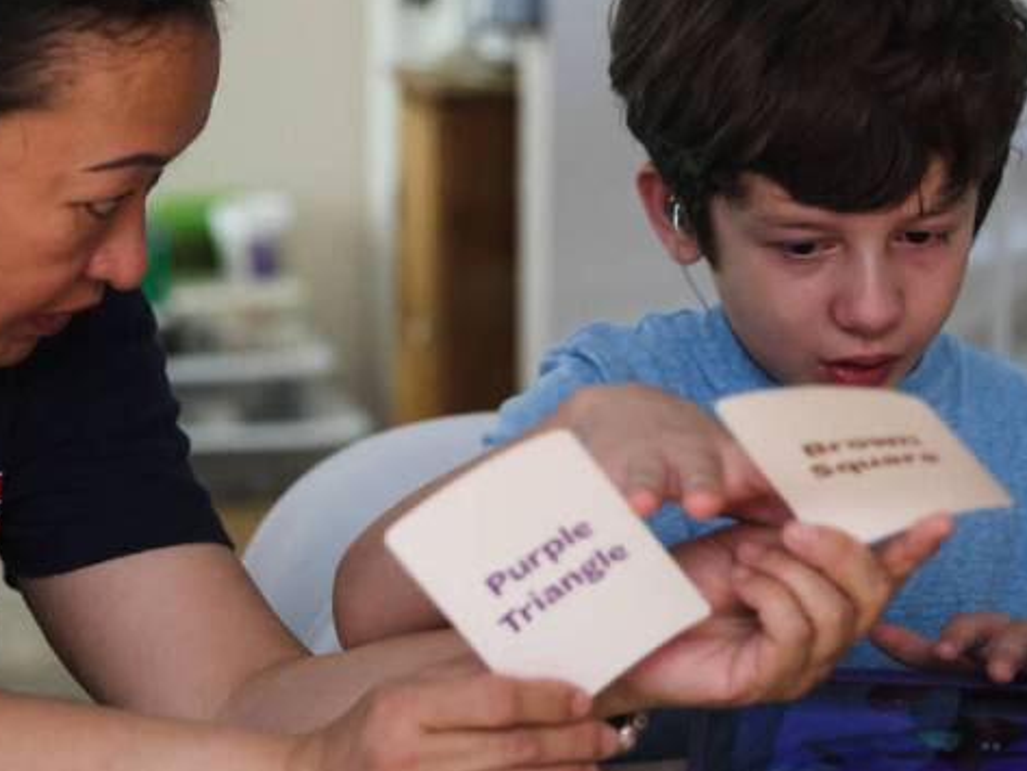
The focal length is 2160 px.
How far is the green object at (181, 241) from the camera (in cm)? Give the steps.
Opposite edges: (185, 192), (185, 279)
Actual size ≈ 20.3 cm
Size in pixels = 279 − 192 = 87 px
Depth = focal length × actual size / size in pixels = 2160 × 20.3 / 87 = 504.0 cm
